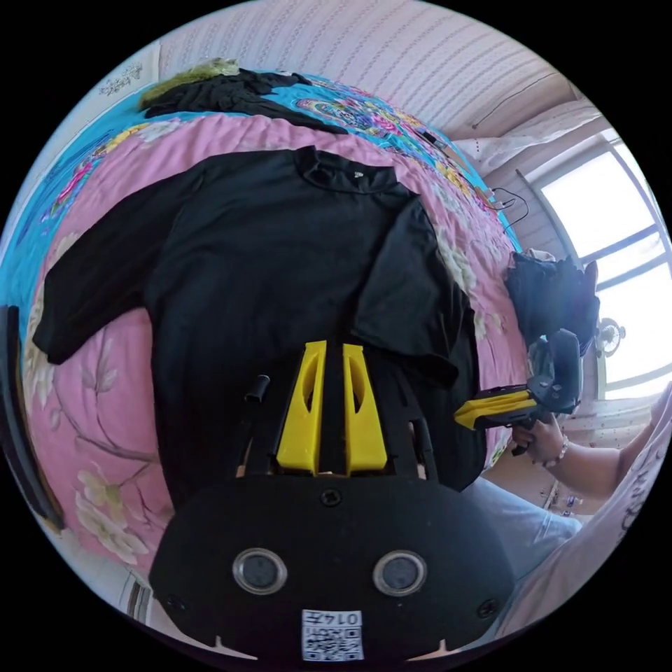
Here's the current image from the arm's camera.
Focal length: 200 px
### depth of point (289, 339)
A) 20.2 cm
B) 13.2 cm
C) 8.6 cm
A) 20.2 cm

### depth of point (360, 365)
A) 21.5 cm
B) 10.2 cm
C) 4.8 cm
B) 10.2 cm

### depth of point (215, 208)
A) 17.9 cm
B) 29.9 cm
A) 17.9 cm

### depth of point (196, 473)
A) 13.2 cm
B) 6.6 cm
A) 13.2 cm

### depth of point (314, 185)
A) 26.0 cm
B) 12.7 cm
A) 26.0 cm

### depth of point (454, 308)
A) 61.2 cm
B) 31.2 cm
B) 31.2 cm

